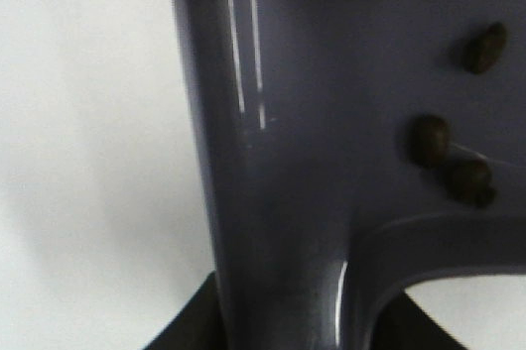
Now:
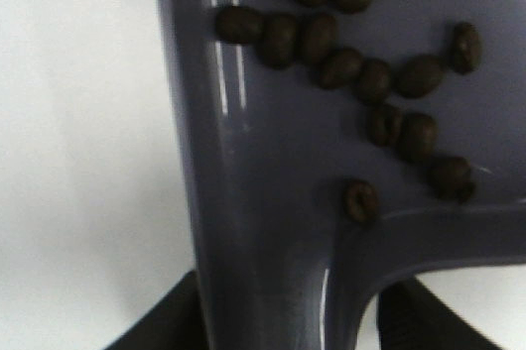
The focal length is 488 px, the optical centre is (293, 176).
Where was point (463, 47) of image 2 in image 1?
moved
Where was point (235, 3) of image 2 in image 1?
out of view
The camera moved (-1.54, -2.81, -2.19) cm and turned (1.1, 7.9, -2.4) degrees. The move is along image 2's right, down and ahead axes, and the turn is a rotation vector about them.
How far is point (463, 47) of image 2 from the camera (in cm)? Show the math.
In image 1: it moved, so can't triangulate
Depth ≈ 12.9 cm
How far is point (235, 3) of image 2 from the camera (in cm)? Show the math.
In image 1: out of view, so can't triangulate
Depth ≈ 13.0 cm
